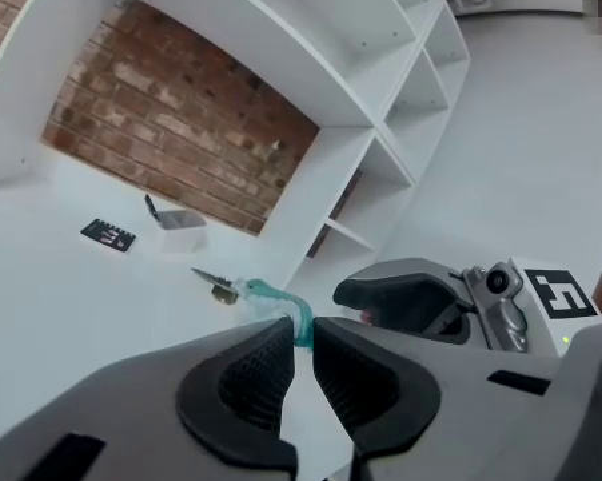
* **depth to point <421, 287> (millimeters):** 145
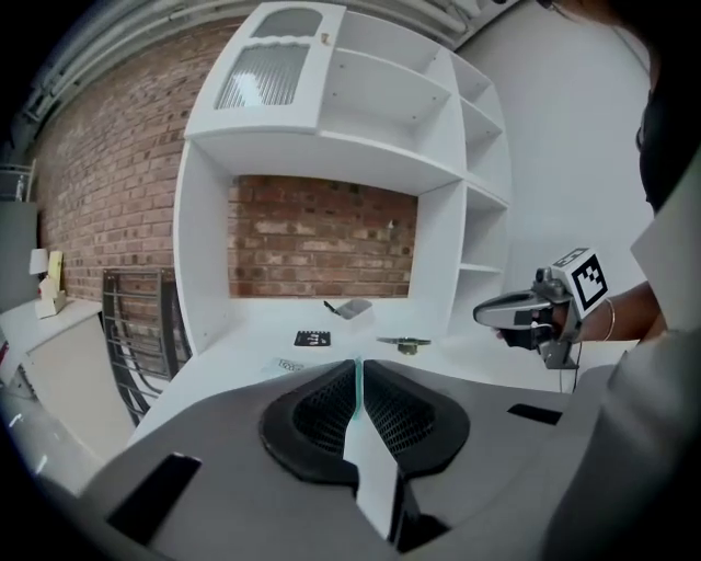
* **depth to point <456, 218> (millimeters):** 432
